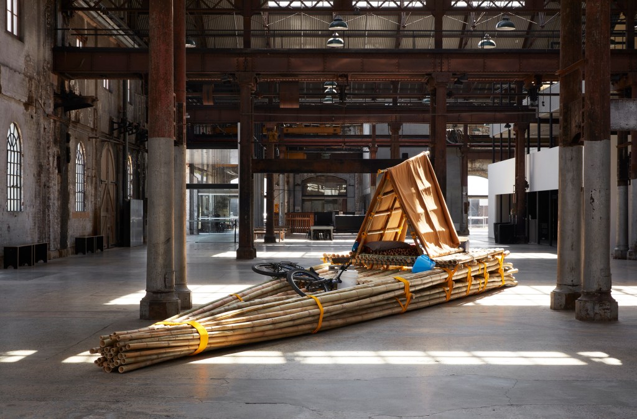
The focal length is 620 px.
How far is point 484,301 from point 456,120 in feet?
63.0

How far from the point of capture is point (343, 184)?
57219mm

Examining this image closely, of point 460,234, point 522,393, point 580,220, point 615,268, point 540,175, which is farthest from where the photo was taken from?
point 460,234

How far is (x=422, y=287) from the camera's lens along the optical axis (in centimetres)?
1026

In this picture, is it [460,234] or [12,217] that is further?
[460,234]

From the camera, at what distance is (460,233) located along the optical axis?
123 feet

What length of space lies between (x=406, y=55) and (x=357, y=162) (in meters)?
4.35

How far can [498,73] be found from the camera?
66.8 ft

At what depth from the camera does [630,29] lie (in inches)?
835

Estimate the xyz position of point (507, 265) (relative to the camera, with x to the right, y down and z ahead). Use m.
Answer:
(4.22, 1.26, 13.87)

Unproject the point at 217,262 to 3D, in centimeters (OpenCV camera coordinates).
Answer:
(-317, 165, 1947)

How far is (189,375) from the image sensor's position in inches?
239

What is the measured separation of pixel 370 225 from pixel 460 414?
955 centimetres

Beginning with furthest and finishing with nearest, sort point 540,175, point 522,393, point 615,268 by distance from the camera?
point 540,175
point 615,268
point 522,393

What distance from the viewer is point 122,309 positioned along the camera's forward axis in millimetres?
10070

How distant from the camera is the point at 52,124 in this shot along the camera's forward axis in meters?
20.8

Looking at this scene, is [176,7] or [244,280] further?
[244,280]

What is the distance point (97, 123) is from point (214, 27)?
319 inches

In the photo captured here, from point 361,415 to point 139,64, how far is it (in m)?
17.5

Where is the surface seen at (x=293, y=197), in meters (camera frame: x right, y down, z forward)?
(-2.25, -1.05, 56.84)

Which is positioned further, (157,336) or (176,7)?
(176,7)

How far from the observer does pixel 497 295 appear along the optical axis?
12117 mm

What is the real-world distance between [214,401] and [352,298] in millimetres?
3867
